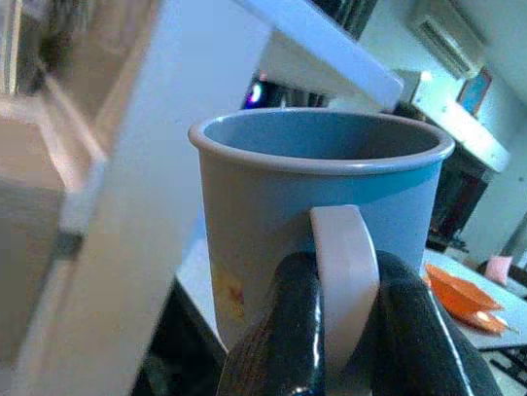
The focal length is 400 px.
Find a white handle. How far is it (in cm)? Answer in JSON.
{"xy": [343, 245], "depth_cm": 8.0}
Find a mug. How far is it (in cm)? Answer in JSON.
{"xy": [335, 184], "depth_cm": 9.3}
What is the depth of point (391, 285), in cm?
7.3
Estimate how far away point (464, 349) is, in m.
0.063
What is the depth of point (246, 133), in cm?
14.7
